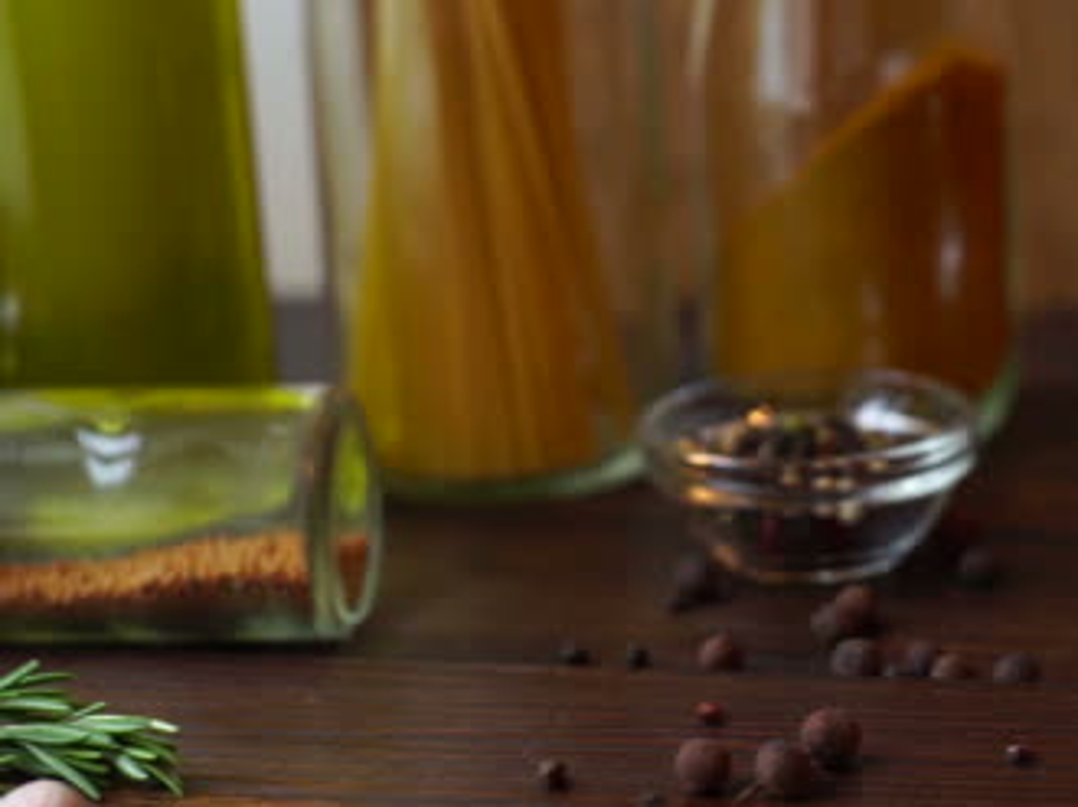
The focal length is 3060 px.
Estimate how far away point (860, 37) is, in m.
0.65
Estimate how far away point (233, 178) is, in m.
0.64
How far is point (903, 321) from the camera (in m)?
0.66
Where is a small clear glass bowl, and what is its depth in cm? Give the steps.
Pixel: (818, 485)
Edges: (648, 475), (971, 465)
Apparent span = √((971 - 648)² + (475 - 465)²) = 323 px
Real span ≈ 6.4 cm
Depth = focal length · real span / apparent span = 3060 · 6.4 / 323 = 60.6 cm
